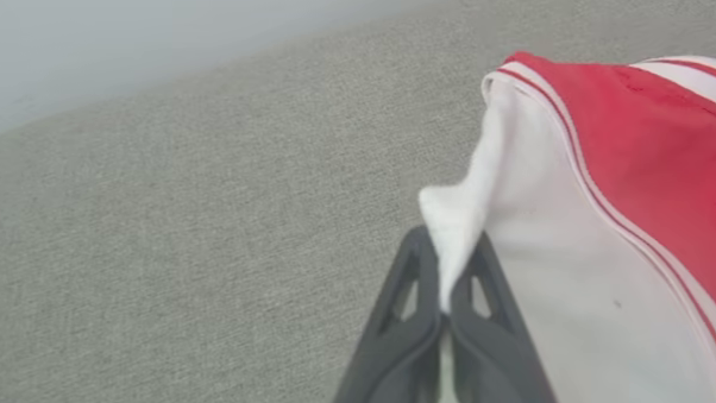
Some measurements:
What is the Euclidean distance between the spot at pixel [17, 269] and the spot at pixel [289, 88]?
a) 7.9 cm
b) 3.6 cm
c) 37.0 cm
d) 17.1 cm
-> d
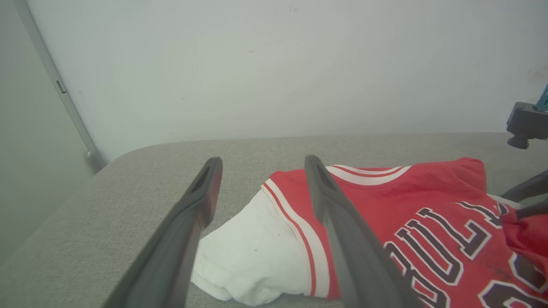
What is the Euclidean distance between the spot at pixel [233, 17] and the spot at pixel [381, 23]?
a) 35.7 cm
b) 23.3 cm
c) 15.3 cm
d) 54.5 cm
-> a
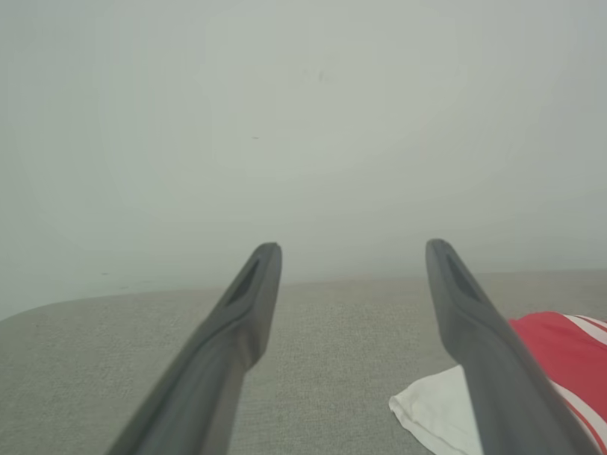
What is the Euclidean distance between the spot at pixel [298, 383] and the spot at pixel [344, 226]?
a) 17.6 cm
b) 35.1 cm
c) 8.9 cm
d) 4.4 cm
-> b
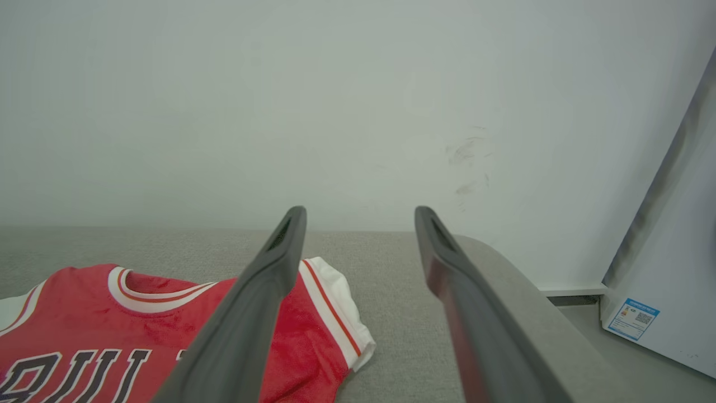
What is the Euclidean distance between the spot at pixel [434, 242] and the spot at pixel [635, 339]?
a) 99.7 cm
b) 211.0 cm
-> a
